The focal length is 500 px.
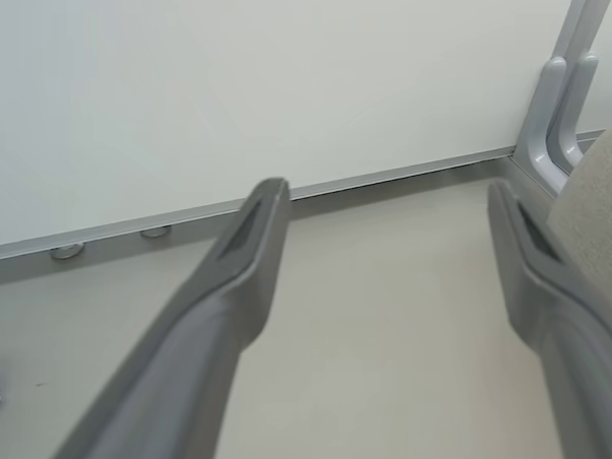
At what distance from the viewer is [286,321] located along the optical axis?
0.61 metres

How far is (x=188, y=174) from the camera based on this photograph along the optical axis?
0.59 meters

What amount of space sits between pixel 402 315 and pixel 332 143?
23.5cm

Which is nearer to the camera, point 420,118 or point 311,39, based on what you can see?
point 311,39

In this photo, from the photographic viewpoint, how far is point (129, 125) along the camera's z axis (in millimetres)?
522

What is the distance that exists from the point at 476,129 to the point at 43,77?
55.0 centimetres

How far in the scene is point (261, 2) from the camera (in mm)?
473

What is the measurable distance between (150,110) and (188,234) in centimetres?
23.0

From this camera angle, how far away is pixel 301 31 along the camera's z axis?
0.51 meters

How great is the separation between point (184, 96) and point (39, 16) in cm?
14.4

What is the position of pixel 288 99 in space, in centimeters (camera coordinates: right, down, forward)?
(-2.0, -15.0, 56.1)

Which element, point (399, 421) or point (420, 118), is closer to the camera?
point (399, 421)

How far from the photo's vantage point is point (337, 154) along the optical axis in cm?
64.7

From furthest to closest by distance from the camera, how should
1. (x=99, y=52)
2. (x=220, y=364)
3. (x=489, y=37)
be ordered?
(x=489, y=37), (x=99, y=52), (x=220, y=364)

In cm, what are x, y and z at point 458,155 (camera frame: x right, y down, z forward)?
(23.4, -11.2, 73.0)

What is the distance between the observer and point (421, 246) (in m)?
0.71

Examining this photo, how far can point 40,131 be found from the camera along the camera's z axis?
496 millimetres

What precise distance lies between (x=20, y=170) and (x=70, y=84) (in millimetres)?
107

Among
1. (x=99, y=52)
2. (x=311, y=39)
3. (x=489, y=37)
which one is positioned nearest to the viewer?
(x=99, y=52)

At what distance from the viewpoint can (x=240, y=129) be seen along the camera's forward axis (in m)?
0.57

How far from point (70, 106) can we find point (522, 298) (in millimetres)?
498

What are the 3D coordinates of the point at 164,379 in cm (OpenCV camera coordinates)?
(-1.8, 1.9, 6.9)

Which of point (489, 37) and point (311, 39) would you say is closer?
point (311, 39)
